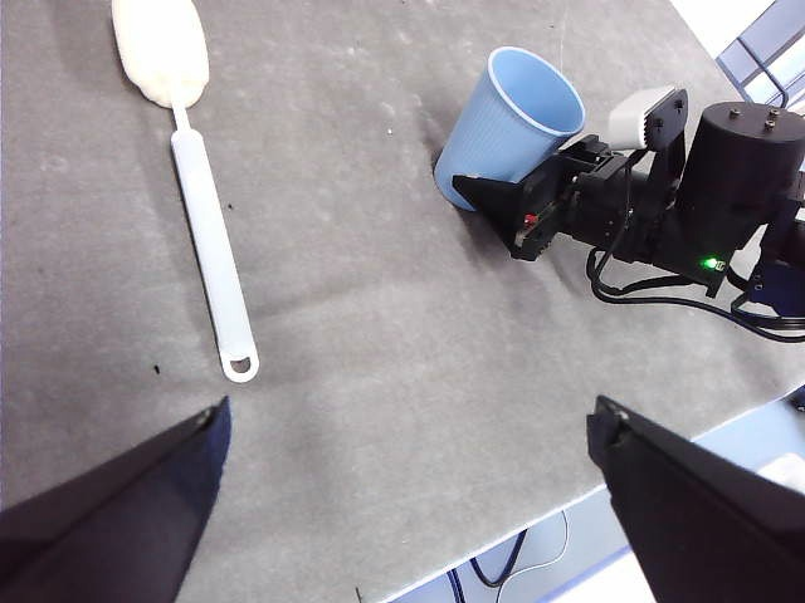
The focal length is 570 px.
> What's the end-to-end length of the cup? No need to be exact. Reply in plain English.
The estimate for the length of the cup is 122 millimeters.
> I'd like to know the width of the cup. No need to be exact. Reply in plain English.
To grasp the cup, the gripper must open about 68 millimeters.
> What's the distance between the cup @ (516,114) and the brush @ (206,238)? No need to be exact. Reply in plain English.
The actual distance between the cup and the brush is close to 203 millimeters.
